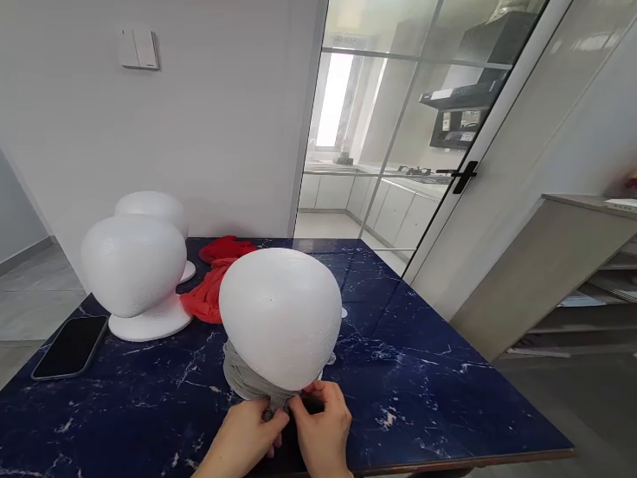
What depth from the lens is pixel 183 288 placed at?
2.009ft

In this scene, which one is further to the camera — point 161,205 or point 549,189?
point 549,189

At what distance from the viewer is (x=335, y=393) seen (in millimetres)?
339

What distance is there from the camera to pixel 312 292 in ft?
1.000

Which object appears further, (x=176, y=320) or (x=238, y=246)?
(x=238, y=246)

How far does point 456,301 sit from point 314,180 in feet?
7.477

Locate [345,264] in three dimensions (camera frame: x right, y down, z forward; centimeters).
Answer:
(7.8, 10.1, 82.6)

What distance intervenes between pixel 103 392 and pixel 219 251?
0.514m

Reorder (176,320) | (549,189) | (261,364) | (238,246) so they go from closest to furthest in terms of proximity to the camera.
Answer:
(261,364), (176,320), (238,246), (549,189)

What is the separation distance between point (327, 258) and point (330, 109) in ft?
10.566

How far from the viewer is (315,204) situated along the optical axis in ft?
11.096

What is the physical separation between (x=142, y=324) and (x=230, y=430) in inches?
12.40

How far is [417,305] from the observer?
0.686 metres

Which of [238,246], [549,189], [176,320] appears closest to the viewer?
[176,320]

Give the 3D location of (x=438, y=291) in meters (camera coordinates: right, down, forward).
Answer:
(0.632, 0.381, 1.551)

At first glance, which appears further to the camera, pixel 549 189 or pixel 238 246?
pixel 549 189

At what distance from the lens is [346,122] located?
129.94 inches

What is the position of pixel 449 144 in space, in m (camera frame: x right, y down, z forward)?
(1.438, -1.402, 3.463)

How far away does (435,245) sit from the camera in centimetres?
151.1

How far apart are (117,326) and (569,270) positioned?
1503mm

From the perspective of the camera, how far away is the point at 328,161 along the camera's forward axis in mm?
3430

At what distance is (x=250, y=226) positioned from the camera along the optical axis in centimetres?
90.9

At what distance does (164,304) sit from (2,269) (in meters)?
2.412
